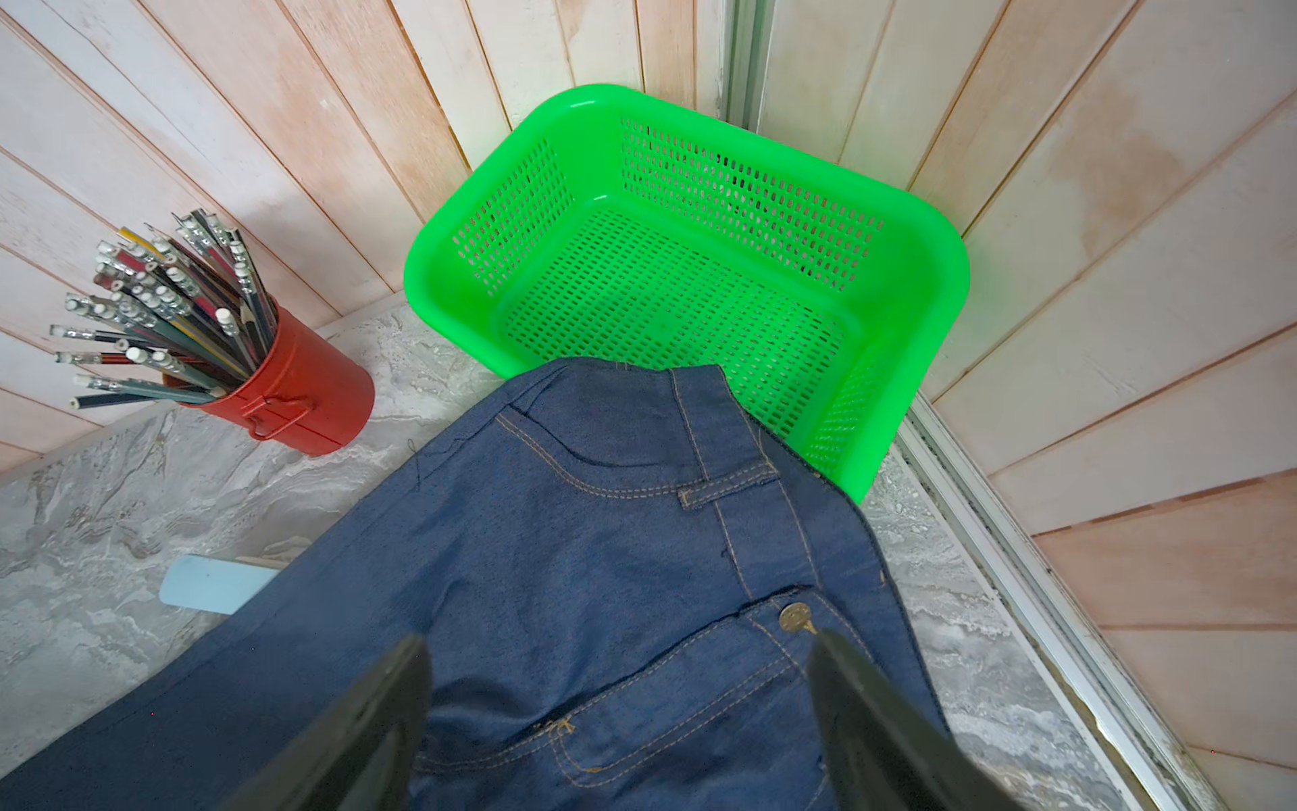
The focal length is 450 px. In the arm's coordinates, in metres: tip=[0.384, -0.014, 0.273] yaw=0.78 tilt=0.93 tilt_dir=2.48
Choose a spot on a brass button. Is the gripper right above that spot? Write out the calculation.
Brass button: at (795, 616)
Going straight down, the gripper lands at: (681, 645)
Offset right in the picture ≈ 0.067 m
Offset up in the picture ≈ 0.015 m
Picture right, in the arm's axes = (cos(yaw), sin(yaw)) = (cos(0.78), sin(0.78)) = (0.711, 0.703)
Picture up, in the arm's axes = (-sin(yaw), cos(yaw)) = (-0.703, 0.711)
Move = offset right × picture right + offset up × picture up = 0.067 × (0.711, 0.703) + 0.015 × (-0.703, 0.711) = (0.037, 0.058) m
Target = tip + move = (0.384, -0.014) + (0.037, 0.058) = (0.421, 0.044) m
Distance to move = √(0.037² + 0.058²) = 0.069 m
Lined up (within 0.02 m)? 0.069 ≥ 0.02, so no
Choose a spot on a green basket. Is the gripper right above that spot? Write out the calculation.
Green basket: at (933, 282)
Going straight down, the gripper lands at: (681, 645)
Offset right in the picture ≈ 0.181 m
Offset up in the picture ≈ 0.208 m
Picture right, in the arm's axes = (cos(yaw), sin(yaw)) = (cos(0.78), sin(0.78)) = (0.711, 0.703)
Picture up, in the arm's axes = (-sin(yaw), cos(yaw)) = (-0.703, 0.711)
Move = offset right × picture right + offset up × picture up = 0.181 × (0.711, 0.703) + 0.208 × (-0.703, 0.711) = (-0.018, 0.275) m
Target = tip + move = (0.384, -0.014) + (-0.018, 0.275) = (0.366, 0.261) m
Distance to move = √((-0.018)² + 0.275²) = 0.276 m
Lined up (within 0.02 m)? 0.276 ≥ 0.02, so no
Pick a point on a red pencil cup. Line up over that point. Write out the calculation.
Red pencil cup: at (309, 400)
Going straight down, the gripper lands at: (681, 645)
Offset right in the picture ≈ -0.296 m
Offset up in the picture ≈ 0.163 m
Picture right, in the arm's axes = (cos(yaw), sin(yaw)) = (cos(0.78), sin(0.78)) = (0.711, 0.703)
Picture up, in the arm's axes = (-sin(yaw), cos(yaw)) = (-0.703, 0.711)
Move = offset right × picture right + offset up × picture up = -0.296 × (0.711, 0.703) + 0.163 × (-0.703, 0.711) = (-0.325, -0.092) m
Target = tip + move = (0.384, -0.014) + (-0.325, -0.092) = (0.059, -0.106) m
Distance to move = √((-0.325)² + (-0.092)²) = 0.338 m
Lined up before the move (within 0.02 m)? 0.338 ≥ 0.02, so no
